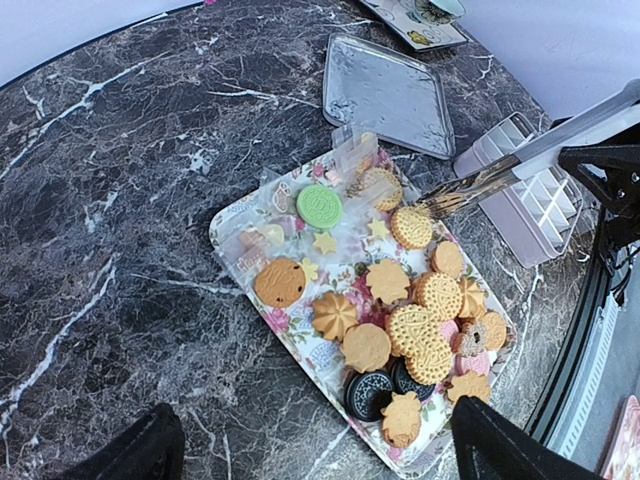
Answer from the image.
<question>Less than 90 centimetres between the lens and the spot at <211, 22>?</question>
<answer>Yes</answer>
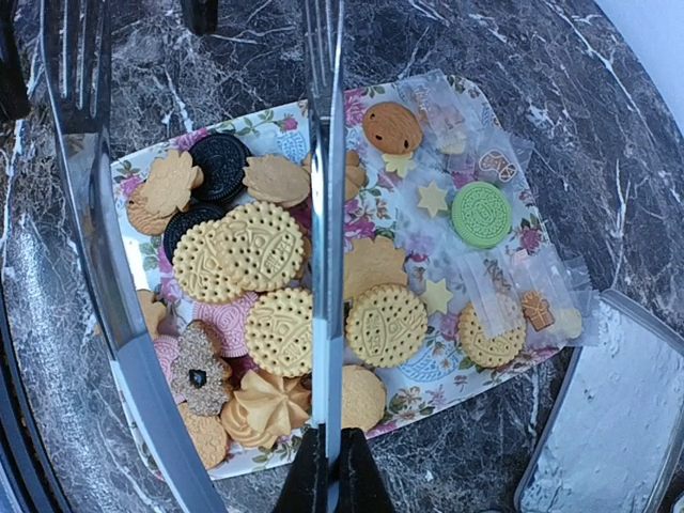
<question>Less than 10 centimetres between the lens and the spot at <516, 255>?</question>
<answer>No</answer>
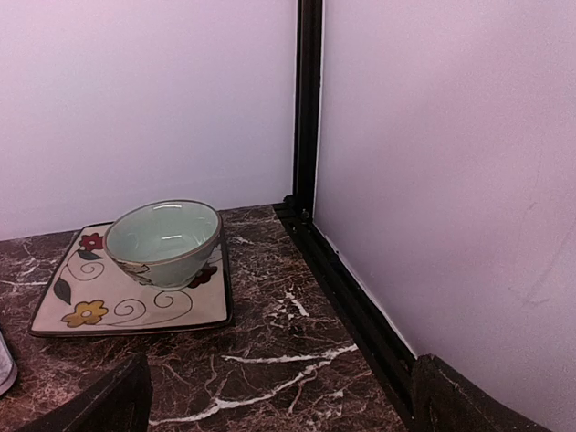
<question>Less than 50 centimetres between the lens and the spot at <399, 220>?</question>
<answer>Yes</answer>
